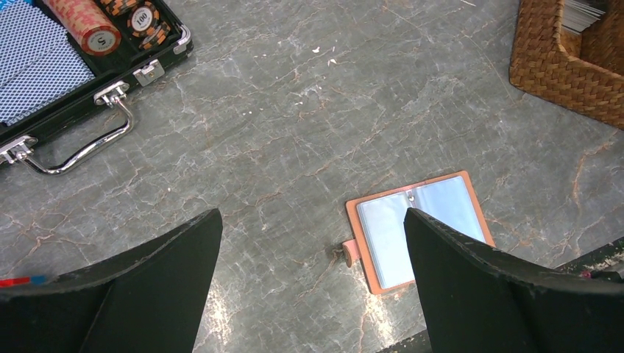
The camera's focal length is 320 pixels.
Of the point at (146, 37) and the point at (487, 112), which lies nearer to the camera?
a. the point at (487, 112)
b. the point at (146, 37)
b
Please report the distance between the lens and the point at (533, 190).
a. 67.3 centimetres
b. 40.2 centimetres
b
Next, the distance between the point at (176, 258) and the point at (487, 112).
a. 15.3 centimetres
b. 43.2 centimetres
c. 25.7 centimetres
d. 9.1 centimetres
b
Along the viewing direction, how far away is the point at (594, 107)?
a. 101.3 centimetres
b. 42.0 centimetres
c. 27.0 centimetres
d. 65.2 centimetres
b
